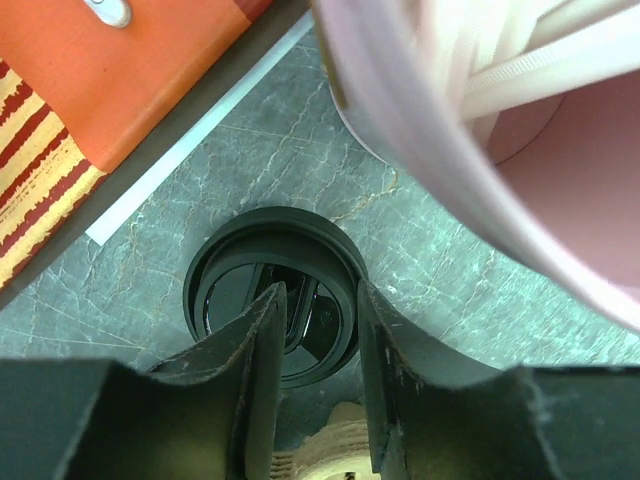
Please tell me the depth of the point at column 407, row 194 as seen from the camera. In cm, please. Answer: In this image, the depth of the point at column 407, row 194 is roughly 18.5 centimeters.
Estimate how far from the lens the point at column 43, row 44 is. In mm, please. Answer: Looking through the camera, the point at column 43, row 44 is about 165 millimeters away.
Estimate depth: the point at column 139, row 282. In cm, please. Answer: The point at column 139, row 282 sits 20.2 centimeters from the camera.
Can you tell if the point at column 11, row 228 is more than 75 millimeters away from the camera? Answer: yes
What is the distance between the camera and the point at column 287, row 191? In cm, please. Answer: The camera sees the point at column 287, row 191 at a depth of 18.6 centimeters.
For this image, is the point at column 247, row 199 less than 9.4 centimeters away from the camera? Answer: no
